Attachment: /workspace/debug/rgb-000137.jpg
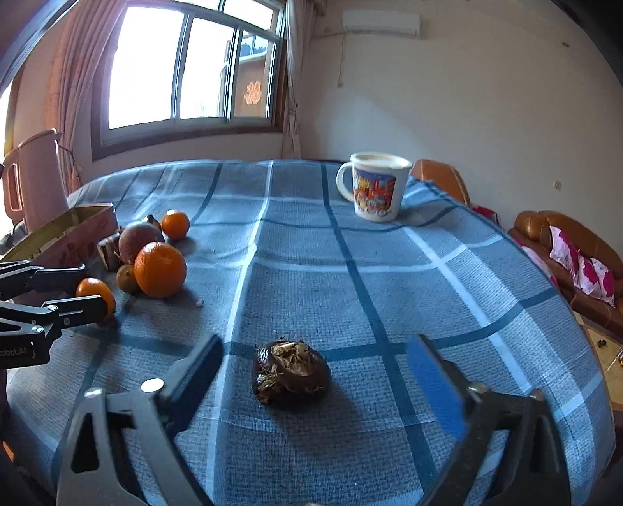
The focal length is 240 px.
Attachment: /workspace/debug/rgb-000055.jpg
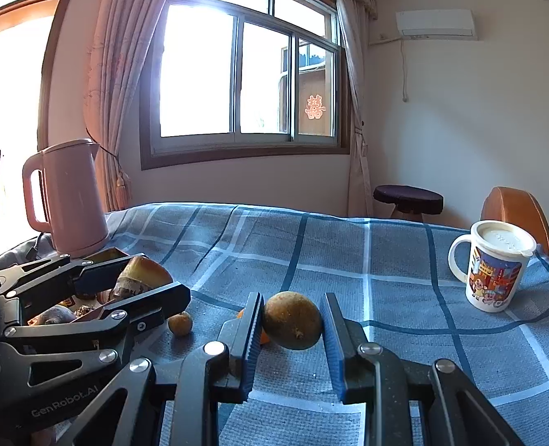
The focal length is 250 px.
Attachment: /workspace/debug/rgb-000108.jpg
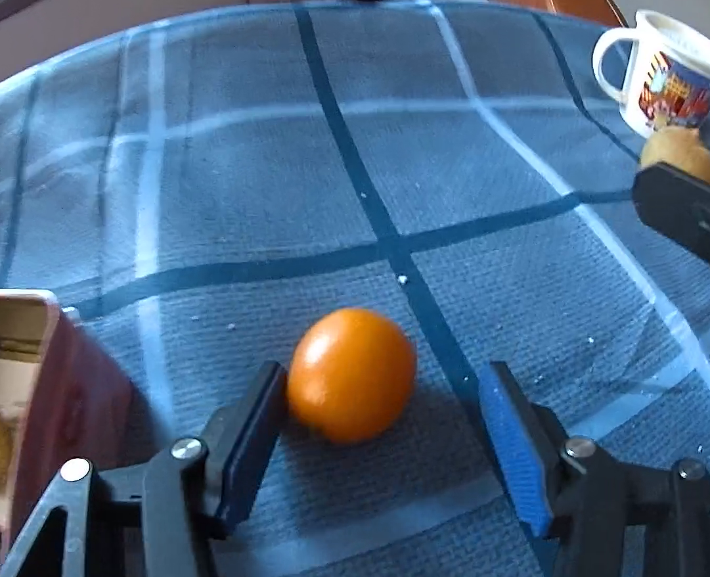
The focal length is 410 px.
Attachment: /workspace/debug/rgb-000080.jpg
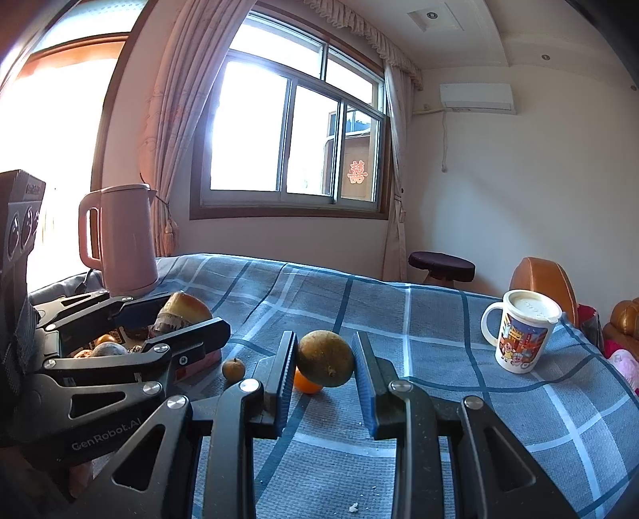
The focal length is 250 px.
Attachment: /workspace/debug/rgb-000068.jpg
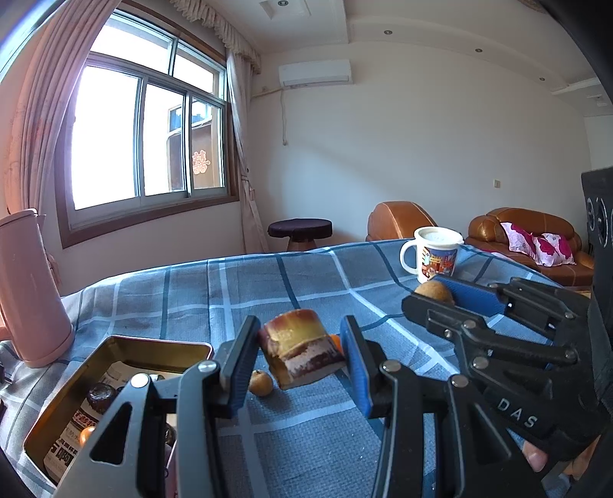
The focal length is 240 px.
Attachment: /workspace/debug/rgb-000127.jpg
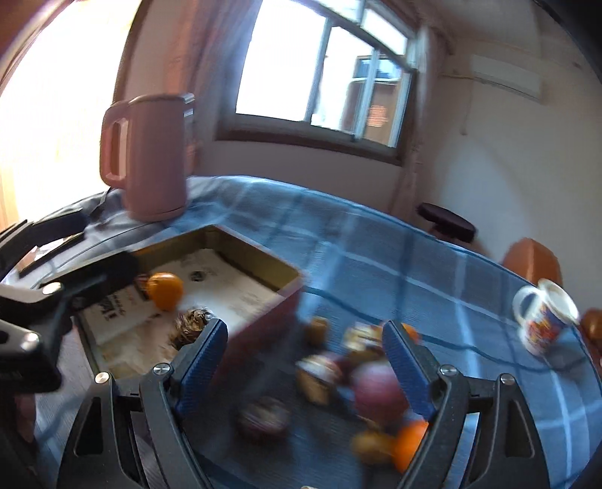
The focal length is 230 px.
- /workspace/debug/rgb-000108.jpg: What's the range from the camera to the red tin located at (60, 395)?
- 85 mm
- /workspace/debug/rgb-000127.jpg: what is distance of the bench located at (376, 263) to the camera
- 325 mm
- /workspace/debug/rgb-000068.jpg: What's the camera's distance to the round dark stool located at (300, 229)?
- 2021 mm
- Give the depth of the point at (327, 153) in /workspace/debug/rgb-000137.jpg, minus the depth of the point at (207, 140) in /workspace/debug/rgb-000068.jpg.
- 474 mm
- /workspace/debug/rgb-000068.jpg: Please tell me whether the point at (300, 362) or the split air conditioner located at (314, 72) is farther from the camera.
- the split air conditioner located at (314, 72)
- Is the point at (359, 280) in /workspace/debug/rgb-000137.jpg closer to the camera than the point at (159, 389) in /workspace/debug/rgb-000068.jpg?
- no
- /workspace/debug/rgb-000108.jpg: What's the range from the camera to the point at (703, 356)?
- 123 mm
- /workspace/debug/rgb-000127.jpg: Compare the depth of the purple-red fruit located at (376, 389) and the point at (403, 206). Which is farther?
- the point at (403, 206)
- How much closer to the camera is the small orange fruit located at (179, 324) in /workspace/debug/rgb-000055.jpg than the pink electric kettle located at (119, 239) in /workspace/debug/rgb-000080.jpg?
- 140 mm
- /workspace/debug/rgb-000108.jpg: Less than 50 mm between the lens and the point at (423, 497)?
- no
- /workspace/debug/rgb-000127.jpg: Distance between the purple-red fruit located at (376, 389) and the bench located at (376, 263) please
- 221 mm
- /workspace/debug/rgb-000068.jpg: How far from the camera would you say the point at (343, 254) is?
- 443 mm
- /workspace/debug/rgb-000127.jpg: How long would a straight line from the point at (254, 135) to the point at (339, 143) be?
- 647 mm
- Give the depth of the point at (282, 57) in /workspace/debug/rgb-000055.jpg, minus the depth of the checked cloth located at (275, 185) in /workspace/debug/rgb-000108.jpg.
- 1432 mm
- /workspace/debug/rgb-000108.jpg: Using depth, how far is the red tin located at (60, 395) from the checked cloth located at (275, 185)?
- 136 mm
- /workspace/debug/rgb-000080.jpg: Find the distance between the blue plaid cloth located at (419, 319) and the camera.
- 357 mm
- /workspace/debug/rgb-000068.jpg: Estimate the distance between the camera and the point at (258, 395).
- 189 mm
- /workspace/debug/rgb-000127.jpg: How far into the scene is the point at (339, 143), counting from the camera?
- 1450 mm
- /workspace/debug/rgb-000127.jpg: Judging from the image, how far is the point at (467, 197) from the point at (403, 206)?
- 715 mm
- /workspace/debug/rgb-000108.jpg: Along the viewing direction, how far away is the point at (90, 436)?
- 95 mm
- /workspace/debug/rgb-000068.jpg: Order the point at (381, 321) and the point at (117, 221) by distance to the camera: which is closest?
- the point at (381, 321)
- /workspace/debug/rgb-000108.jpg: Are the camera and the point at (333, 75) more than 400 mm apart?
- no
